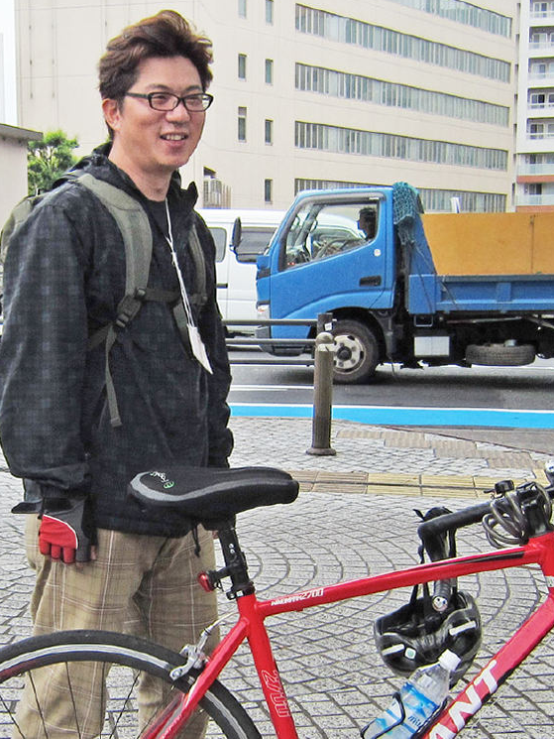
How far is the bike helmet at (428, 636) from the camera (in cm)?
213.3
